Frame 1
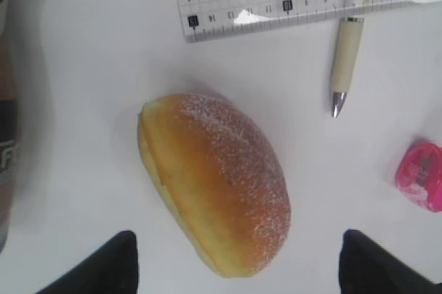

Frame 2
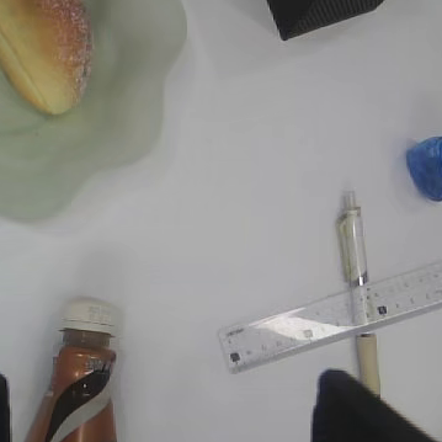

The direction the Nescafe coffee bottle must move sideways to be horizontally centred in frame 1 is right.
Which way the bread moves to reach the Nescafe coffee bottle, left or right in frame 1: left.
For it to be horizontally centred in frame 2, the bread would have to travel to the right.
